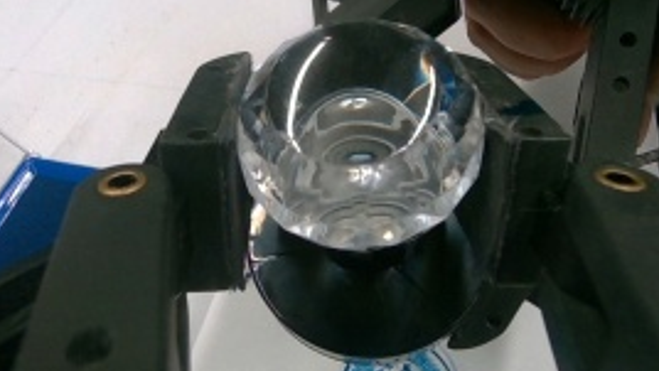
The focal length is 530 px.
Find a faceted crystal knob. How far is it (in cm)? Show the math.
Pixel: (360, 111)
Endpoints: (239, 136), (483, 136)
Span in pixels = 483 - 239 = 244 px
Actual span: about 4.0 cm
Distance = focal length * actual span / span in pixels = 530 * 4.0 / 244 = 8.7 cm
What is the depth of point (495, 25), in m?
0.180
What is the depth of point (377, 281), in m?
0.111
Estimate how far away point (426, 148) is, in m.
0.086
